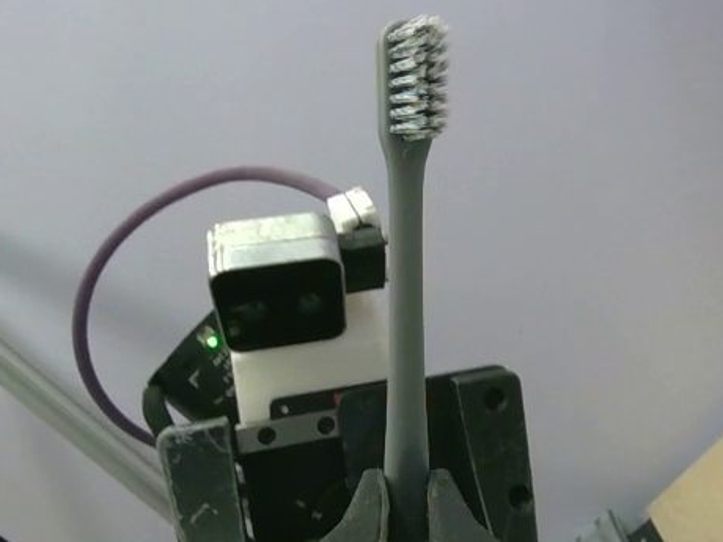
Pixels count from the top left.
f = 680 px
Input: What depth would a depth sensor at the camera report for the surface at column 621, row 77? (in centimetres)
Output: 63.8
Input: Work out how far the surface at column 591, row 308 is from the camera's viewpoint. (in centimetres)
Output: 67.7
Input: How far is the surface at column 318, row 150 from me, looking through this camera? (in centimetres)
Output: 68.2
